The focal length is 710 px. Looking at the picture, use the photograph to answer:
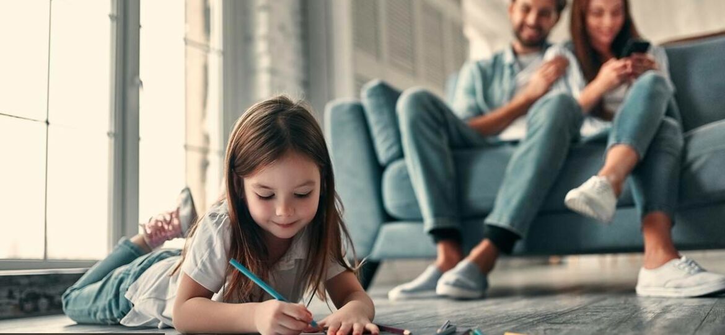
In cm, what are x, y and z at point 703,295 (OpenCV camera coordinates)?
(75, 28, 156)

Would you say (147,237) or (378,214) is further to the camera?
(378,214)

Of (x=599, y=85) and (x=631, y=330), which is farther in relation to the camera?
(x=599, y=85)

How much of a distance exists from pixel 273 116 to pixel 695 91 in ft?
5.48

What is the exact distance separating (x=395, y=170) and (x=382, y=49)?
1.72 m

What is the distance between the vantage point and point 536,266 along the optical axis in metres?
5.43

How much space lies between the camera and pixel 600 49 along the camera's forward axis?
2.28 m

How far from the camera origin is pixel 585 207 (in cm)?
160

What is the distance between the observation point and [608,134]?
1.92 metres

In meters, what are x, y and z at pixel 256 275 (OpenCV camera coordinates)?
(-0.17, 0.17, 1.13)

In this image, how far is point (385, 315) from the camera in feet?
4.77

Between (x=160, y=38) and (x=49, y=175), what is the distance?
69 cm

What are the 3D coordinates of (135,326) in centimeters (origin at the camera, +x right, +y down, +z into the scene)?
(-43, 30, 134)

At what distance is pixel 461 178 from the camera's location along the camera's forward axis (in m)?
2.02

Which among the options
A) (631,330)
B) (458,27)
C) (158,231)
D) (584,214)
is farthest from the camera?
(458,27)

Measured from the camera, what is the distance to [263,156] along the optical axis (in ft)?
3.53

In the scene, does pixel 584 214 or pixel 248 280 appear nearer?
pixel 248 280

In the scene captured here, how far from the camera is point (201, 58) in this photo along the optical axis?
9.20ft

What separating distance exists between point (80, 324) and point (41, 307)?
0.39 meters

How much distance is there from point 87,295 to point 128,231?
806 mm

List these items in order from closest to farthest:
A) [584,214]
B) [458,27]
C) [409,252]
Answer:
[584,214] → [409,252] → [458,27]

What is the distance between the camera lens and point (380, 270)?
359 cm

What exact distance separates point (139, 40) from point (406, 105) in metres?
0.94
